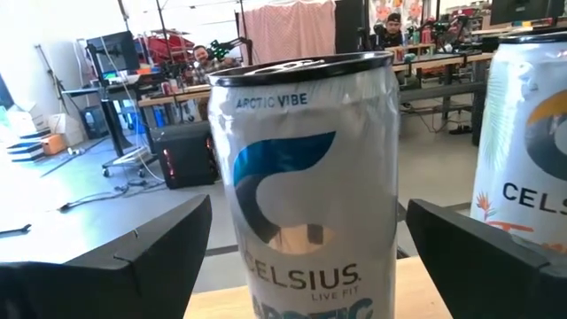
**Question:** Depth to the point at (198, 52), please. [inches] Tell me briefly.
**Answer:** The point at (198, 52) lies at roughly 131.9 inches from the camera.

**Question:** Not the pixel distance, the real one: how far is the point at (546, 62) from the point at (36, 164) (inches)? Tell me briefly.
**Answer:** The estimated distance from the point at (36, 164) to the point at (546, 62) is 206.7 inches.

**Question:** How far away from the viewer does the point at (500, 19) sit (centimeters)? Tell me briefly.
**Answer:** From the viewpoint of this photo, the point at (500, 19) is 338.0 centimeters away.

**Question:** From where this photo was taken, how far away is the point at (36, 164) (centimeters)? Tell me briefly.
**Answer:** The z-distance from the camera to the point at (36, 164) is 393.0 centimeters.

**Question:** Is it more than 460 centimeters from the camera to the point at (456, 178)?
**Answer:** No

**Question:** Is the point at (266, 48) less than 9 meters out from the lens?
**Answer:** Yes

